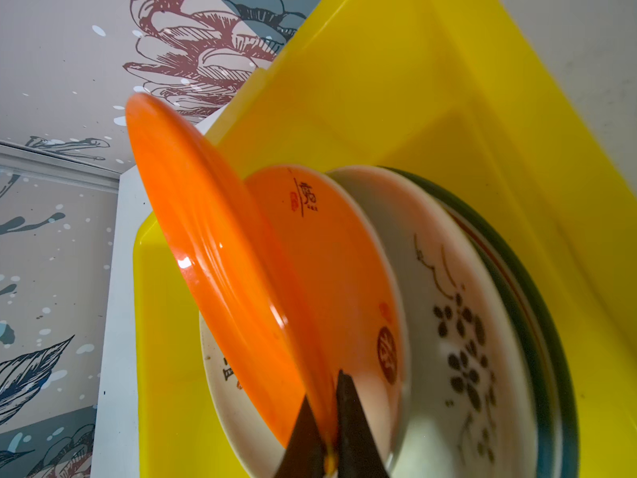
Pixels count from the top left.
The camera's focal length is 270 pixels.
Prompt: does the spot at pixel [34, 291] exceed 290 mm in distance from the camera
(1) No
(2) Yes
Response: (2)

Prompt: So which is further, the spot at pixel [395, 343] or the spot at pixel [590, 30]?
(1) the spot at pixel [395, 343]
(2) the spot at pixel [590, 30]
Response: (2)

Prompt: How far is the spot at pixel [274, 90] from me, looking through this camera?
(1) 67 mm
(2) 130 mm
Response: (2)

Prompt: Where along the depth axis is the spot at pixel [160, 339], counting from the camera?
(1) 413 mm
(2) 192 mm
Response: (2)

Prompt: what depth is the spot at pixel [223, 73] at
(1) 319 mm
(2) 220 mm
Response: (1)

